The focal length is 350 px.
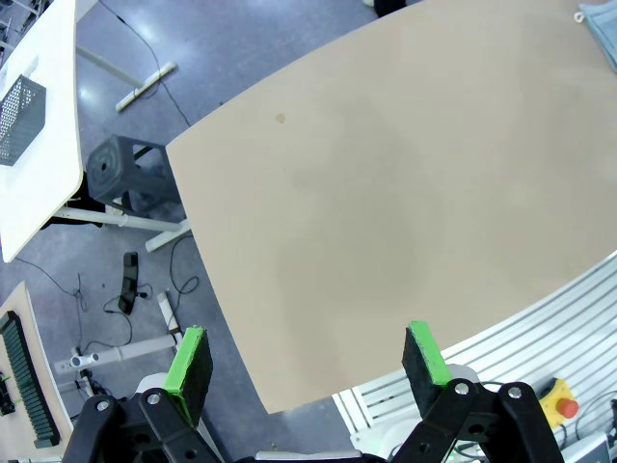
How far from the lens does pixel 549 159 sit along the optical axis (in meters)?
0.487

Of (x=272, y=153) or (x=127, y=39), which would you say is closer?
(x=272, y=153)

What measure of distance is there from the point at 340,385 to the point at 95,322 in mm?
1974

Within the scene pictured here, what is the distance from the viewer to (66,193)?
82.7 centimetres

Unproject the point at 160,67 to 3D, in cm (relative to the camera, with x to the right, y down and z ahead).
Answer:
(-93.5, -108.9, 191.1)

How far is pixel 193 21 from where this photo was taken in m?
1.875

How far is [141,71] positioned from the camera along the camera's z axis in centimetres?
196.9

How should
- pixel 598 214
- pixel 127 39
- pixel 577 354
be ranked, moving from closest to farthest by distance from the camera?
pixel 598 214
pixel 577 354
pixel 127 39

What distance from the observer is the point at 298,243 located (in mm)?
609

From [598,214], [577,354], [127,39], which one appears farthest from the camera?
[127,39]

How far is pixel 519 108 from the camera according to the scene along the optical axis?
50.7 centimetres

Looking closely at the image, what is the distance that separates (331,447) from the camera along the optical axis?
4.781 ft

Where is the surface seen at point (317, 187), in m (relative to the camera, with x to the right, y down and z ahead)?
(0.018, -0.088, 0.606)

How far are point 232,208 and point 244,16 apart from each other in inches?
66.09

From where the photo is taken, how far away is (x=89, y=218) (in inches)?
45.14

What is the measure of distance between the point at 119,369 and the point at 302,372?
1784mm

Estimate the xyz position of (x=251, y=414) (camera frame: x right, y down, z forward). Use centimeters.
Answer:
(-28.0, 87.6, 157.8)

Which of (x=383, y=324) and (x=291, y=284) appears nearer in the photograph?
(x=383, y=324)

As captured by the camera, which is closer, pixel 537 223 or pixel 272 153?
pixel 537 223

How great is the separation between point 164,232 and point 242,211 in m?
1.251

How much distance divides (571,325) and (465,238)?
13.81 inches

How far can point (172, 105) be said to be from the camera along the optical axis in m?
1.844

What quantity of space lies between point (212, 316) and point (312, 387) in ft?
3.888
